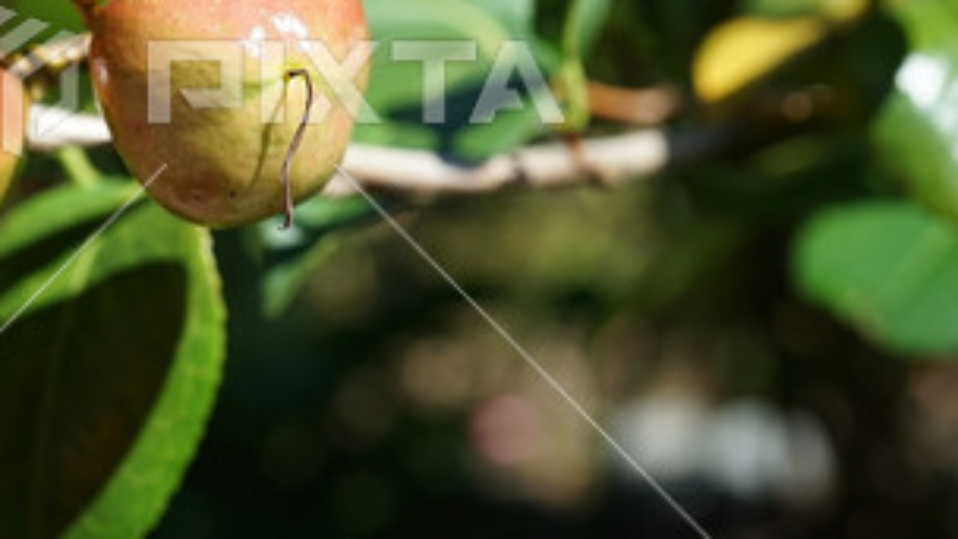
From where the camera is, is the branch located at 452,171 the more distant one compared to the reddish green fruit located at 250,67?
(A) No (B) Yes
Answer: (B) Yes
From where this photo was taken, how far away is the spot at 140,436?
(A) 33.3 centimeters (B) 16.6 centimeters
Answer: (A) 33.3 centimeters
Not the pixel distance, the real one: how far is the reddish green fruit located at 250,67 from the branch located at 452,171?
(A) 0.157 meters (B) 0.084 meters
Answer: (B) 0.084 meters
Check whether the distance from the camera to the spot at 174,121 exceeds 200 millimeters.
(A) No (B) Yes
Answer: (B) Yes
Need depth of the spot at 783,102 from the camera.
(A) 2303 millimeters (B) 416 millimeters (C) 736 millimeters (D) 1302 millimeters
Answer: (B) 416 millimeters
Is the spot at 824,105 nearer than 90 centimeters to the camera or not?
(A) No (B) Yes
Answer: (B) Yes
